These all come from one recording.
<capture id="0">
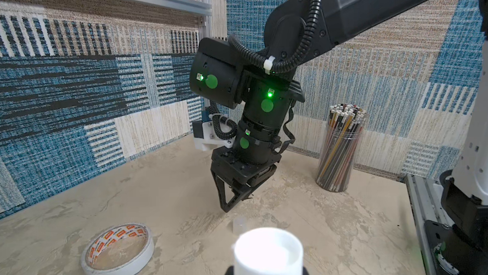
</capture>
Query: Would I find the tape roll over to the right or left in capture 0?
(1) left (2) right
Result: 1
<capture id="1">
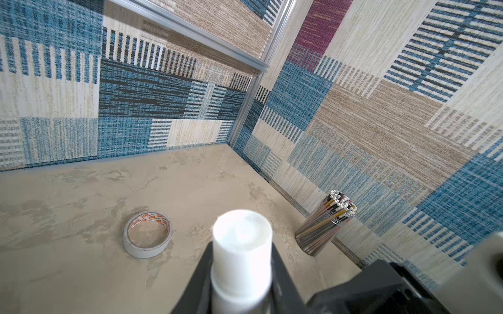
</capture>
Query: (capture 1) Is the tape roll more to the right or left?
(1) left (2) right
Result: 1
